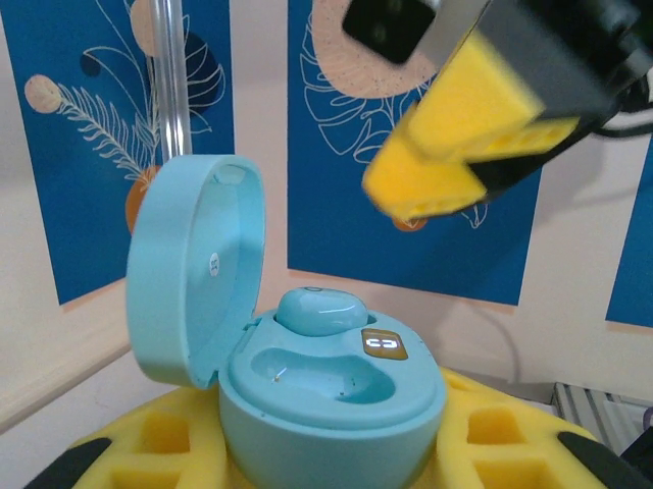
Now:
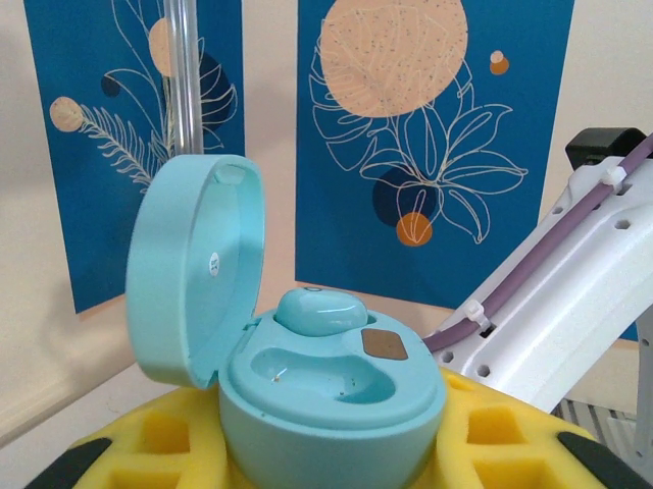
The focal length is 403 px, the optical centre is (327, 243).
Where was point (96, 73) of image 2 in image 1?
[74, 51]
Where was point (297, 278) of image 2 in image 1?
[290, 265]
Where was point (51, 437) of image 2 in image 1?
[36, 433]
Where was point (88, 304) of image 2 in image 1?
[72, 294]
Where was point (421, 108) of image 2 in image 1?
[417, 88]
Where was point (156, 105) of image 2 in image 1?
[140, 86]
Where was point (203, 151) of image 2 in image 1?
[190, 136]
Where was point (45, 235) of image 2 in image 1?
[24, 223]
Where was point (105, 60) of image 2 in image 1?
[84, 37]
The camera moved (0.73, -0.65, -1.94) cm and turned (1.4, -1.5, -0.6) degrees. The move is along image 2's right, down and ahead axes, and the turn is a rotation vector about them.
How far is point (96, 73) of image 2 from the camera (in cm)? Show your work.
In image 1: (74, 51)
Lens distortion: small
With the camera's turn undone = (74, 51) rotated by (-1.4, 1.5, 0.6) degrees = (93, 63)
Parallax in y = 63 − 73 = -10 px
Pixels from centre = 63 − 243 = -180 px
Depth = (focal length × move down − pixels from centre × move ahead) ÷ parallax = (403 × (-0.65) − (-180) × (-1.94)) ÷ (-10) = (-261.95 − 349.2) ÷ (-10) = -611.15 ÷ (-10) = 61.1 cm
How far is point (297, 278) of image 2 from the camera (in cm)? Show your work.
In image 1: (290, 265)
Lens distortion: small
With the camera's turn undone = (290, 265) rotated by (-1.4, 1.5, 0.6) degrees = (300, 275)
Parallax in x = 300 − 297 = 3 px, too small to triangulate
Estimated depth ≈ 80.8 cm
